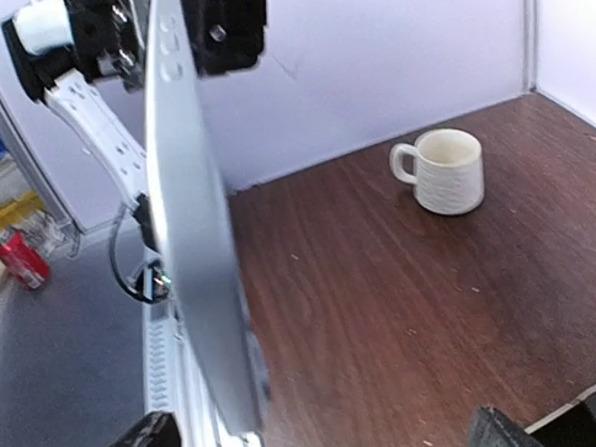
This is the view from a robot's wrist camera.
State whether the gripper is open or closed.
The gripper appears to be open, with the dark tips at the bottom edge spread well apart.
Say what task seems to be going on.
Possibly reaching for a mug
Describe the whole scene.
A white mug sits on a dark brown wood-look surface with pale walls behind it. A long white and grey piece of equipment with black parts stretches down the left side of the view. A red object lies on a grey surface at the far left, and black parts show along the bottom edge.
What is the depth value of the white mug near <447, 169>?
approximately 51.4 centimeters
